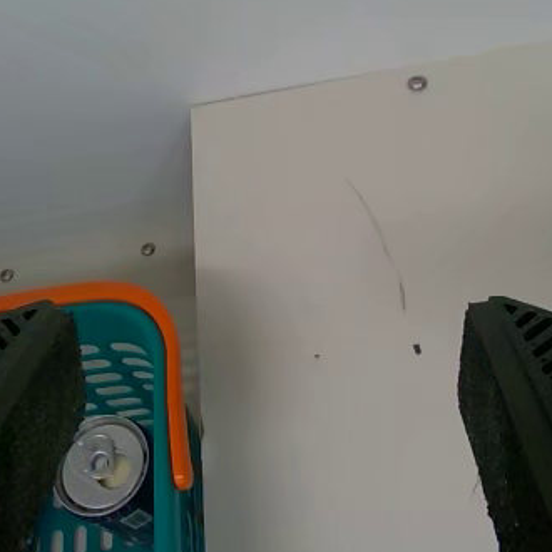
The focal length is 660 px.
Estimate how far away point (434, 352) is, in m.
0.372
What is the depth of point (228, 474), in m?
0.353
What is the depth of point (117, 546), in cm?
47.1
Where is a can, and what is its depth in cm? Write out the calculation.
Pixel: (104, 485)
Edges: (104, 415), (104, 527)
Apparent span = 527 - 415 = 112 px
True span: about 5.8 cm
Depth = focal length * true span / apparent span = 660 * 5.8 / 112 = 34.2 cm
